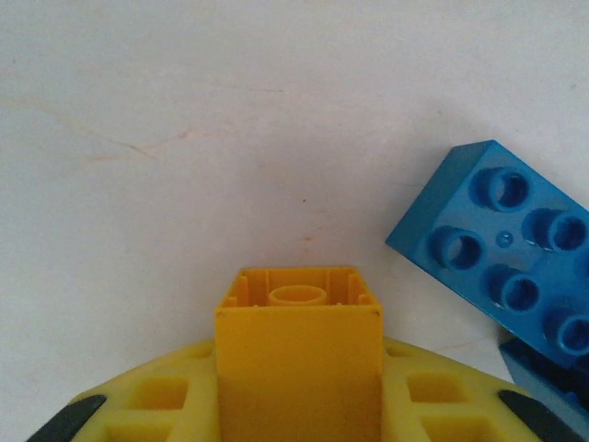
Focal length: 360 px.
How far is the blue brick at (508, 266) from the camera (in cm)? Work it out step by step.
Physical size ≈ 3.1 cm
Endpoints: (479, 308), (562, 192)
Size in pixels = sqrt((562 - 479)^2 + (308 - 192)^2) = 143 px
Distance from the camera = focal length * physical size / size in pixels = 360 * 3.1 / 143 = 7.8 cm
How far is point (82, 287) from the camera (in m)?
0.098
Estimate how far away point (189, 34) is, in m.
0.091
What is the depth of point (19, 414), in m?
0.101
